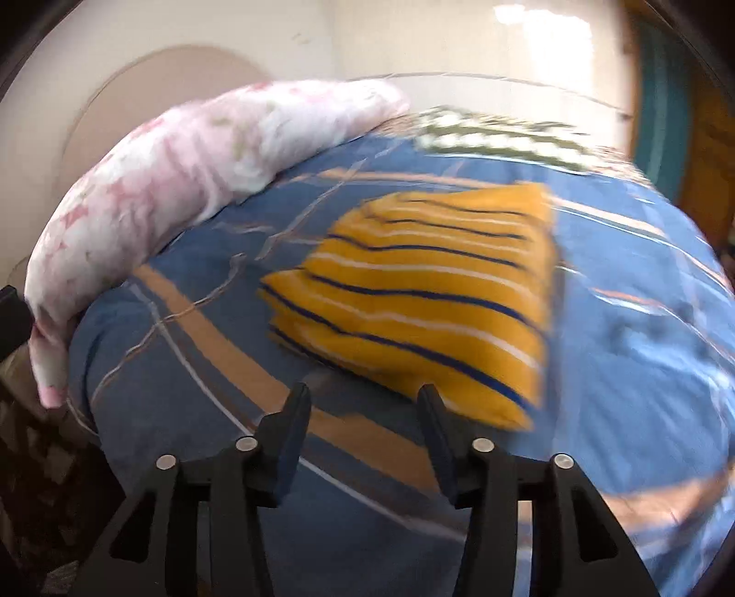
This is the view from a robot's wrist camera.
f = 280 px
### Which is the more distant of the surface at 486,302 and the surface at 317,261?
The surface at 317,261

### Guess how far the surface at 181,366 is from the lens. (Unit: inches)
8.1 inches

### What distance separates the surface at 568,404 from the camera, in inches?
5.3 inches

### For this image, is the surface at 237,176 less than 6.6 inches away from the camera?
No

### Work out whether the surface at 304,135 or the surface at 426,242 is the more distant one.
The surface at 304,135

